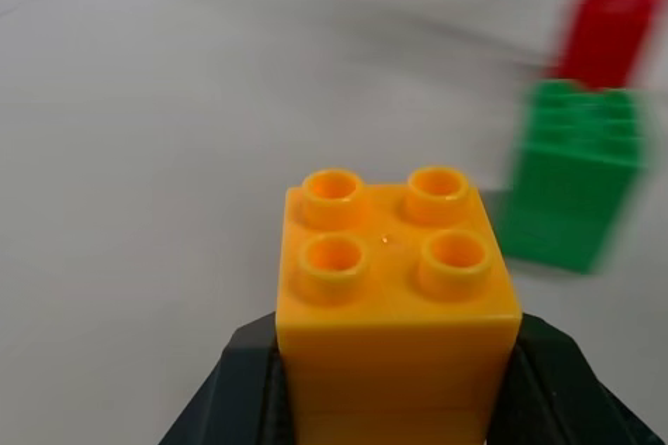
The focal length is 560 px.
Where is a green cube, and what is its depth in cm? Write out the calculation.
Pixel: (578, 162)
Opposite edges: (549, 264), (599, 93)
Apparent size = √((599 − 549)² + (264 − 93)²) = 178 px
Physical size ≈ 4.7 cm
Distance from the camera = focal length × physical size / apparent size = 560 × 4.7 / 178 = 14.8 cm
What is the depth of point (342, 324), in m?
0.072
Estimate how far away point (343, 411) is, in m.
0.084
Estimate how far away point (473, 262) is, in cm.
7.9
